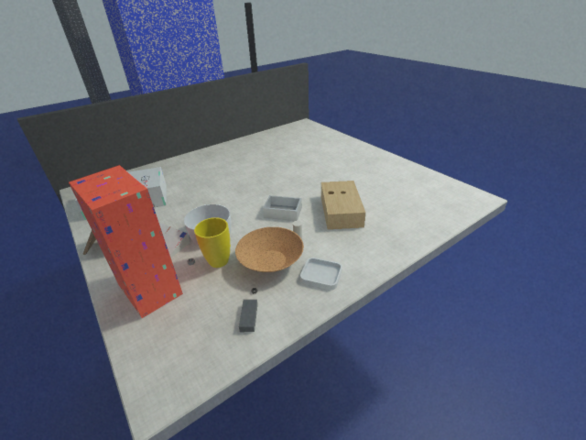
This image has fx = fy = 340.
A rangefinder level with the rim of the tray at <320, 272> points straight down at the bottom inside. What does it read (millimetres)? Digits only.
9
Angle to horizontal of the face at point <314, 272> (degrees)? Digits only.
0
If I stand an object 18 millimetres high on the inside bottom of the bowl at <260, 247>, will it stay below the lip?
yes
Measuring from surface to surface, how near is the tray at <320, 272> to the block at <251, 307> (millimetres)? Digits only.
87
